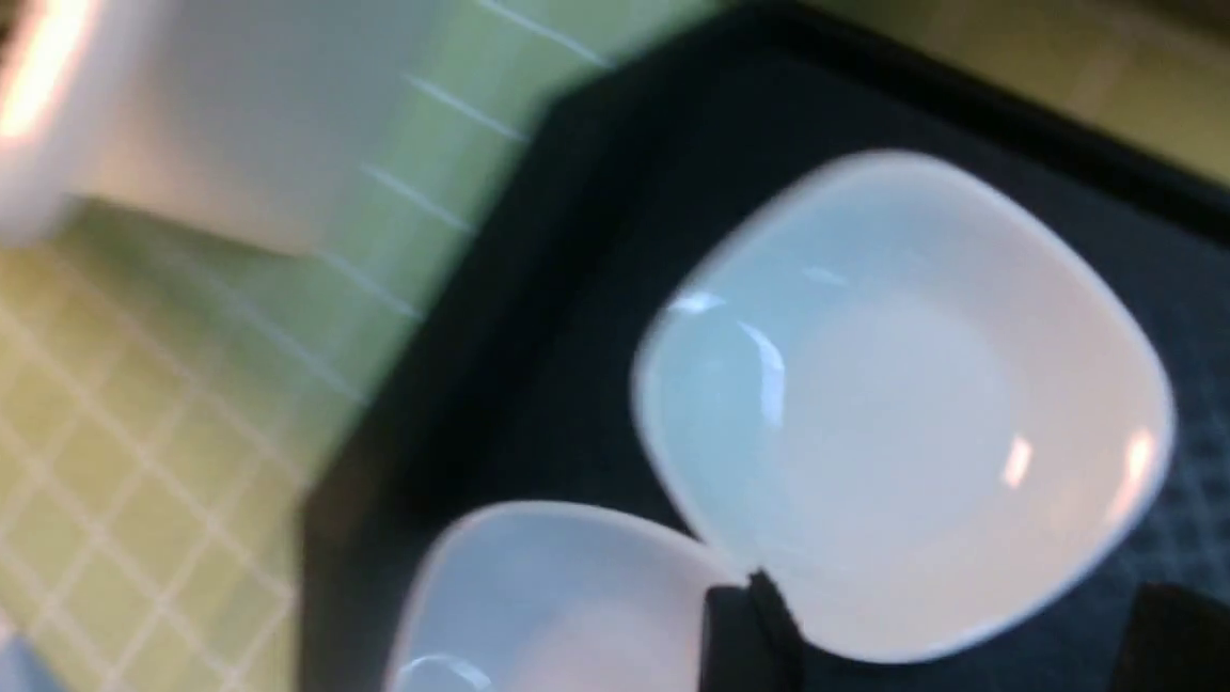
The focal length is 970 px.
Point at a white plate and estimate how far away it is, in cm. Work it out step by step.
Pixel: (904, 404)
Opposite edges: (730, 237), (1074, 581)
Span in the image = √((1074 − 730)² + (581 − 237)²) = 486 px
Real span ≈ 14.0 cm
Depth = focal length × real span ÷ span in the image = 970 × 14.0 ÷ 486 = 27.9 cm
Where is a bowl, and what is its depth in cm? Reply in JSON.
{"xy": [549, 639], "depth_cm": 32.4}
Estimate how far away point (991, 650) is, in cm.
27.8
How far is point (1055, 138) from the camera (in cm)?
28.5
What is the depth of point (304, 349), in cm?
39.1
